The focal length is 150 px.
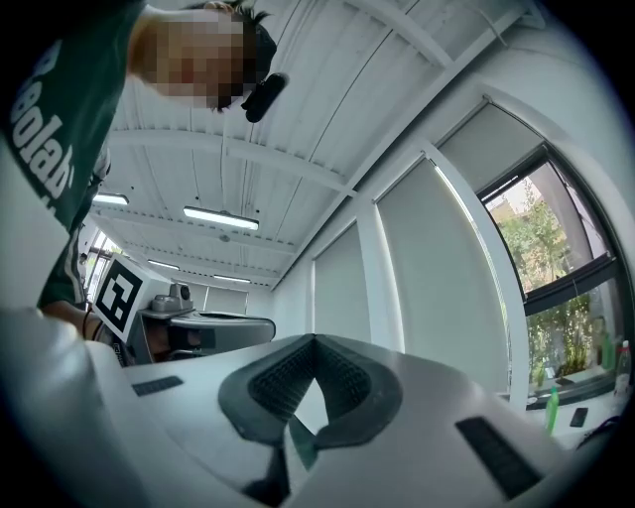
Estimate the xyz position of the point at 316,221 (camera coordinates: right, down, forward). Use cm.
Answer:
(-5.6, -59.6, 246.7)

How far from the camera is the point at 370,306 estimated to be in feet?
4.11

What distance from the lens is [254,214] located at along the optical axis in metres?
2.24

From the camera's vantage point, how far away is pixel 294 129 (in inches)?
46.70

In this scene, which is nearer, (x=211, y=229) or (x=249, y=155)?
(x=249, y=155)

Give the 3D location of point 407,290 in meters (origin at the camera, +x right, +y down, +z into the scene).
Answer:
(0.723, 0.271, 1.116)

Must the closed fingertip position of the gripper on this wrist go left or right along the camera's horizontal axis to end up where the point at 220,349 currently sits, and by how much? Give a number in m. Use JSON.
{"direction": "left", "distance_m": 0.086}

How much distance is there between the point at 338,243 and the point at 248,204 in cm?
148.7

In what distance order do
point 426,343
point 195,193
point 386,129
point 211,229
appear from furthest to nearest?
point 211,229 > point 195,193 > point 386,129 > point 426,343

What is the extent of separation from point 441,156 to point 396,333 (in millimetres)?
1400

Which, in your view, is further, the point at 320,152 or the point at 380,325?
the point at 320,152

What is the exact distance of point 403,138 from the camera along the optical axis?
1.11 m

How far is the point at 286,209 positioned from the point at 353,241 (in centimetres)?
111.7

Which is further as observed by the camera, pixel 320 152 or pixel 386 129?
pixel 320 152

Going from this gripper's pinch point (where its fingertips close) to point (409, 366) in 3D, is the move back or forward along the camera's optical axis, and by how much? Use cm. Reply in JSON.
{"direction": "back", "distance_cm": 4.5}

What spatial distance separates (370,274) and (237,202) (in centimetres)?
204.3

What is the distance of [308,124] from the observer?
114.9cm

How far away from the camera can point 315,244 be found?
266.8cm

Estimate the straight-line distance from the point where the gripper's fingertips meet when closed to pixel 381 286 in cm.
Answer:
122.3

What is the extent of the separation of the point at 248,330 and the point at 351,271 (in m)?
1.79

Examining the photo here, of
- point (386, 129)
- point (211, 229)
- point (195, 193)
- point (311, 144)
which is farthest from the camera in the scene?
point (211, 229)

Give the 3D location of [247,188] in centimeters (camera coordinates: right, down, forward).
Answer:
(-95.5, -92.2, 177.7)

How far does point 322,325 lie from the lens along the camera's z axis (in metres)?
2.21

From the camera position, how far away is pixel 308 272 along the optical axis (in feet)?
9.36

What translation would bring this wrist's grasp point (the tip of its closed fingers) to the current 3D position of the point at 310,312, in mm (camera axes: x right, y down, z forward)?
(-157, 914, 2441)

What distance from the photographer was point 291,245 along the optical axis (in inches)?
120.57

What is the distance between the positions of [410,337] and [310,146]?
200.2 centimetres
